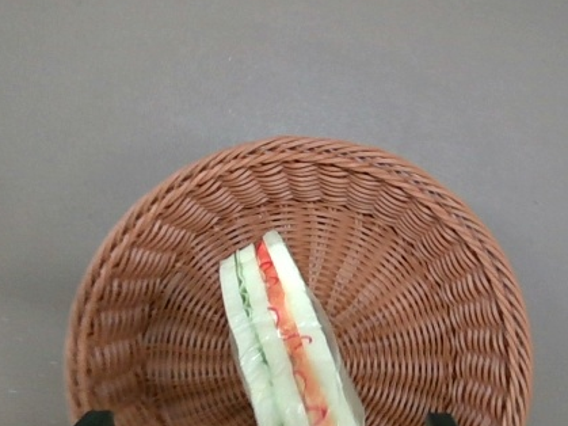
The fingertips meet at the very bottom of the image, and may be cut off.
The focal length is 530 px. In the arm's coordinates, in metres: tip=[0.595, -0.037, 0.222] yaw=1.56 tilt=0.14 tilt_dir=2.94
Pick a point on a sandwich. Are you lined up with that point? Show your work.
Sandwich: pixel (289, 353)
Spot straight below the gripper: (283, 344)
Gap right in the image ≈ 0.004 m
Gap up in the image ≈ -0.004 m
Image right, in the arm's axes = (cos(yaw), sin(yaw)) = (cos(1.56), sin(1.56)) = (0.011, 1.000)
Image up, in the arm's axes = (-sin(yaw), cos(yaw)) = (-1.000, 0.011)
Move = gap right * image right + gap up * image up = 0.004 * (0.011, 1.000) + (-0.004) * (-1.000, 0.011) = (0.004, 0.004) m
New position = tip + move = (0.595, -0.037) + (0.004, 0.004) = (0.599, -0.033) m
Distance to move = sqrt(0.004^2 + 0.004^2) = 0.006 m
Lined up (within 0.02 m)? 0.006 < 0.02, so yes
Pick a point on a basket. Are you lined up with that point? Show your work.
Basket: pixel (446, 300)
Spot straight below the gripper: (283, 344)
Gap right in the image ≈ 0.113 m
Gap up in the image ≈ 0.012 m
Image right, in the arm's axes = (cos(yaw), sin(yaw)) = (cos(1.56), sin(1.56)) = (0.011, 1.000)
Image up, in the arm's axes = (-sin(yaw), cos(yaw)) = (-1.000, 0.011)
Move = gap right * image right + gap up * image up = 0.113 * (0.011, 1.000) + 0.012 * (-1.000, 0.011) = (-0.011, 0.113) m
New position = tip + move = (0.595, -0.037) + (-0.011, 0.113) = (0.584, 0.076) m
Distance to move = sqrt((-0.011)^2 + 0.113^2) = 0.114 m
Lined up (within 0.02 m)? 0.114 >= 0.02, so no
